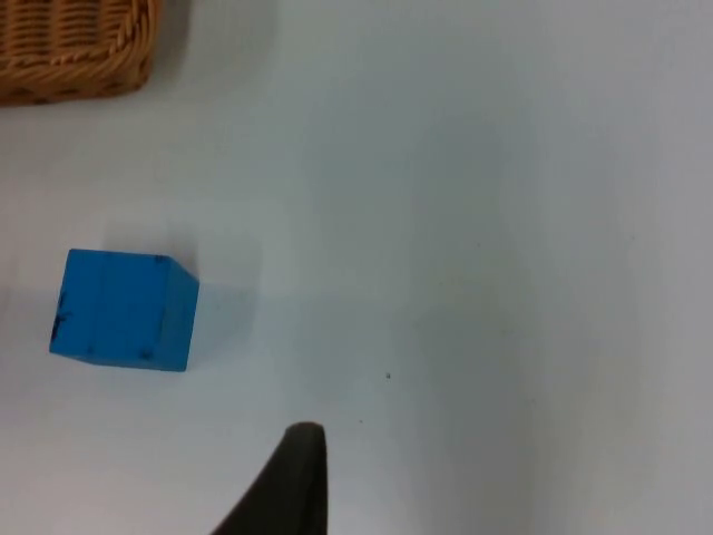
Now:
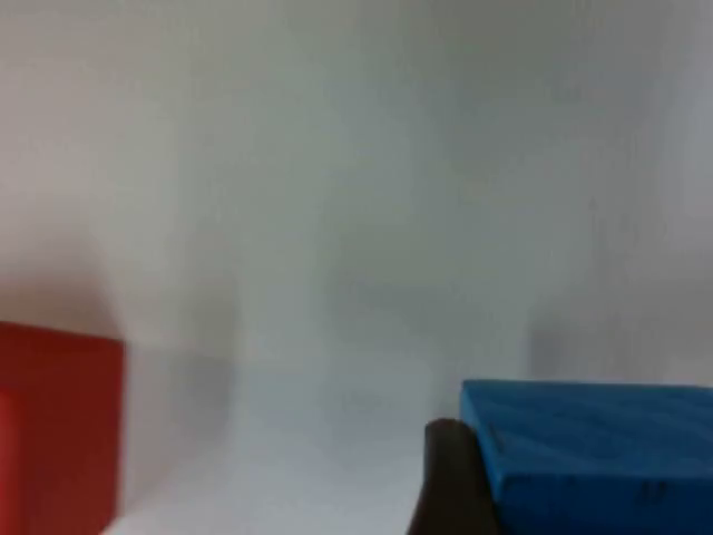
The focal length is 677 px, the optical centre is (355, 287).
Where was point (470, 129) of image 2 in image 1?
[120, 186]
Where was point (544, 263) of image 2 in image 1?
[148, 238]
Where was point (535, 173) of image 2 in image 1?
[145, 203]
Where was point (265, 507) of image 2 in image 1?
[19, 349]
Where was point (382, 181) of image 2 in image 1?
[84, 206]
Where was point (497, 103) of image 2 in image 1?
[131, 176]
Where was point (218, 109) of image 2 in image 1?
[19, 178]
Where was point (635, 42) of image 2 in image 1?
[182, 155]
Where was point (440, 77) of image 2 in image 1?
[109, 167]
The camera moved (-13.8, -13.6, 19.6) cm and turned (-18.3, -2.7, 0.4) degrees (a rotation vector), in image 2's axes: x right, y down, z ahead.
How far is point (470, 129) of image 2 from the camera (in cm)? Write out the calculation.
Match in image 1: (120, 186)
Lens distortion: small
Without the rotation = (120, 186) rotated by (18.3, 2.7, -0.4) degrees = (131, -49)
Shift in x = 131 - 470 = -339 px
Pixels from centre = 131 - 355 = -224 px
Depth = (focal length · move right - pixels from centre · move ahead) / shift = (677 · (-13.8) - (-224) · 19.6) / (-339) = (-9342.6 - (-4390.4)) / (-339) = -4952.2 / (-339) = 14.6 cm
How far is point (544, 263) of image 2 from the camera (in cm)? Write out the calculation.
Match in image 1: (148, 238)
Lens distortion: small
Without the rotation = (148, 238) rotated by (18.3, 2.7, -0.4) degrees = (167, 11)
Shift in x = 167 - 544 = -377 px
Pixels from centre = 167 - 355 = -188 px
Depth = (focal length · move right - pixels from centre · move ahead) / shift = (677 · (-13.8) - (-188) · 19.6) / (-377) = (-9342.6 - (-3684.8)) / (-377) = -5657.8 / (-377) = 15.0 cm
